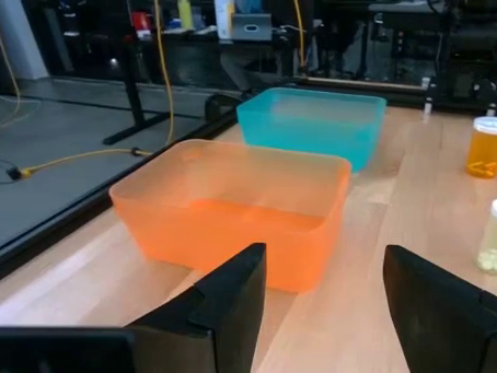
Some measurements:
> If you read the photo like a line of Hebrew text, does the white bottle cap at pixel [493, 125] come after or before the middle?
before
> If the wrist turned the camera away from the white bottle cap at pixel [493, 125], would it be turning right or left?
left
